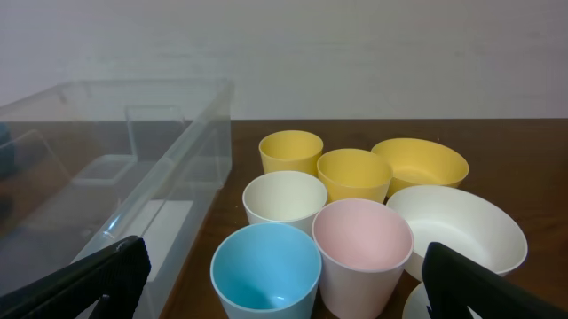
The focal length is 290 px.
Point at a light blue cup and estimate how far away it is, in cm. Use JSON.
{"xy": [267, 257], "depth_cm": 24.4}
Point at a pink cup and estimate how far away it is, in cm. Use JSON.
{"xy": [364, 239], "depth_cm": 26.1}
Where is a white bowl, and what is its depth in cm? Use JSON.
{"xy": [453, 218], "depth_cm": 32.2}
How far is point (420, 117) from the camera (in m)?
0.599
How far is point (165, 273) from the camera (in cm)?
25.7
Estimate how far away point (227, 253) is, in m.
0.216
